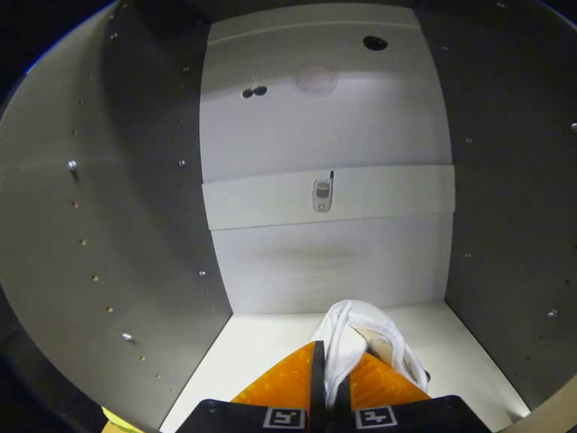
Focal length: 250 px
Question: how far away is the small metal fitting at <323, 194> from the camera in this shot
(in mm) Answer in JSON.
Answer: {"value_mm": 310}

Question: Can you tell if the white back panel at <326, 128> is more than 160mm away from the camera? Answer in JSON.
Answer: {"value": true}

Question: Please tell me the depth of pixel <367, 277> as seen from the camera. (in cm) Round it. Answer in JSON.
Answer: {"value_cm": 32}

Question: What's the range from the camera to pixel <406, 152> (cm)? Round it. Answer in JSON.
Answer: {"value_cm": 28}

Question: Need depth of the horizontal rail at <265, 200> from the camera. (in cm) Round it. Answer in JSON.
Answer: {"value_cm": 32}

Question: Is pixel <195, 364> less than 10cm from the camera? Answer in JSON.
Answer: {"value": false}

